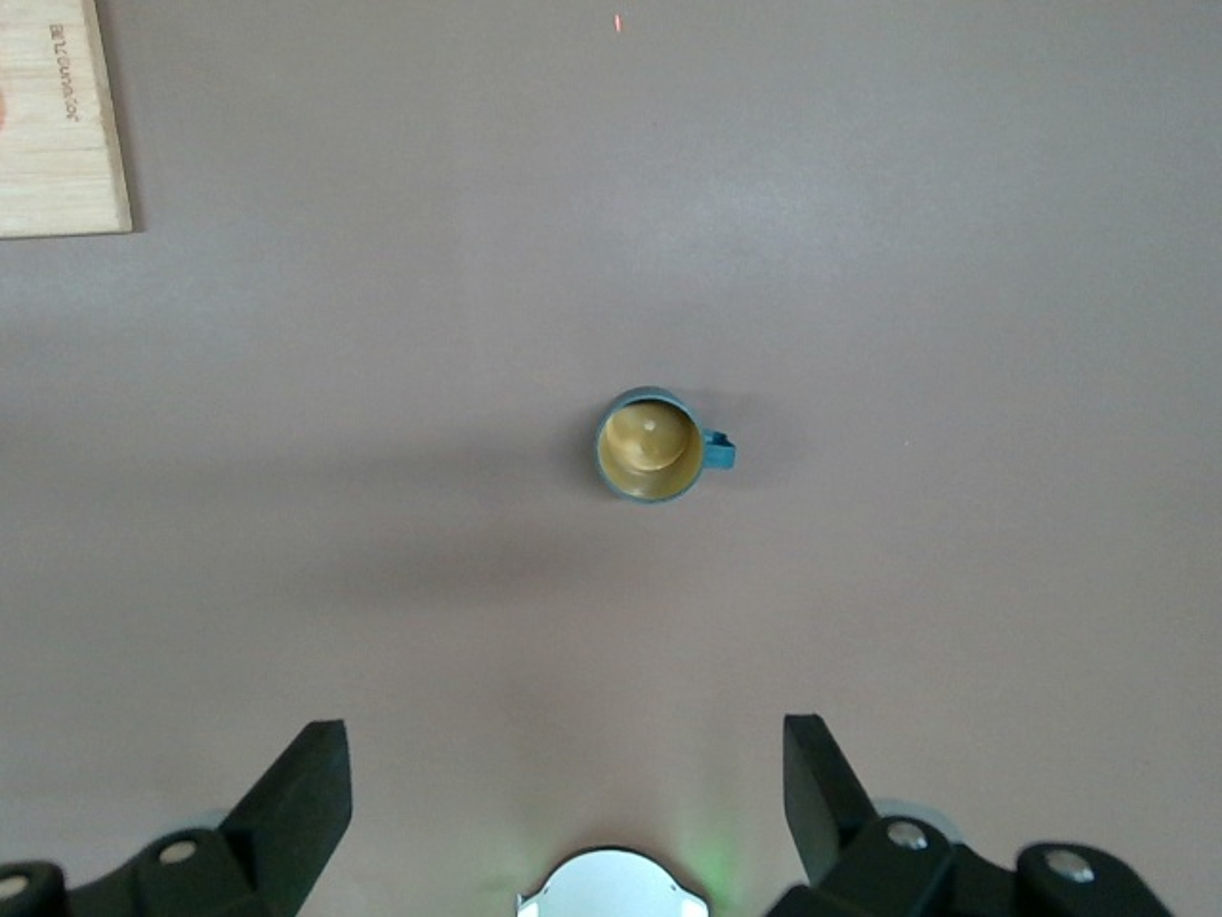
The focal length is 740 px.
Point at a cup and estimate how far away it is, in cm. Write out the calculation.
Pixel: (655, 449)
Edges: (606, 413), (694, 483)
Size in pixels = sqrt((694 - 606)**2 + (483 - 413)**2) = 112 px
Real size ~ 9.7 cm
Depth = focal length * real size / size in pixels = 740 * 9.7 / 112 = 64.1 cm
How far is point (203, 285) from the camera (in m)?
0.633
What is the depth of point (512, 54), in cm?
58.4
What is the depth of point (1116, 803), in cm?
69.2
